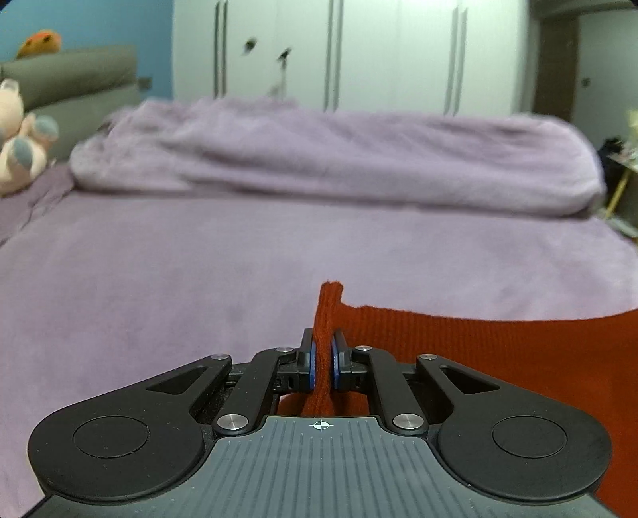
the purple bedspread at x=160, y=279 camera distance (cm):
33
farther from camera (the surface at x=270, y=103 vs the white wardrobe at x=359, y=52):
white wardrobe at x=359, y=52
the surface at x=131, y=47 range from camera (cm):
104
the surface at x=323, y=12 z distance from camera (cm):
138
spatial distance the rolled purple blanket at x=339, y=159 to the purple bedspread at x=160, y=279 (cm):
38
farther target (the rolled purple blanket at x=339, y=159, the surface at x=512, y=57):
surface at x=512, y=57
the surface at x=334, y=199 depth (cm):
53
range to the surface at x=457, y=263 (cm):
38
